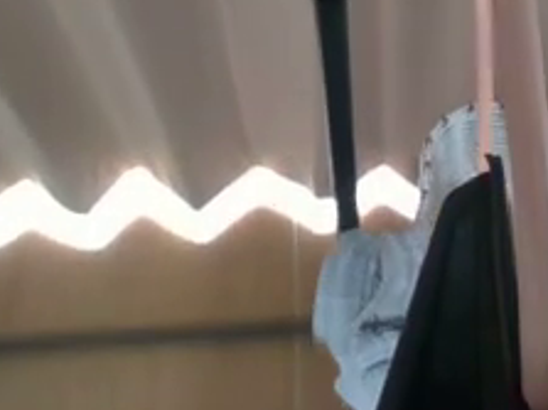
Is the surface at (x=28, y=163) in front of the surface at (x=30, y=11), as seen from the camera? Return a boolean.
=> false
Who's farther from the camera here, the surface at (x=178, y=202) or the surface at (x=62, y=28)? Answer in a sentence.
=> The surface at (x=178, y=202), it's more distant.
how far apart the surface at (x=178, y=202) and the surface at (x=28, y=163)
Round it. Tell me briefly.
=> About 20 centimeters.
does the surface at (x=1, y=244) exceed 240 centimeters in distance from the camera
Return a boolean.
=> false
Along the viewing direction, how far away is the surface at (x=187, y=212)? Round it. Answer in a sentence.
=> It's roughly 125 centimeters from the lens.
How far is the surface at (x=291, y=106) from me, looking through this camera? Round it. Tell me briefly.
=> 115 centimeters.
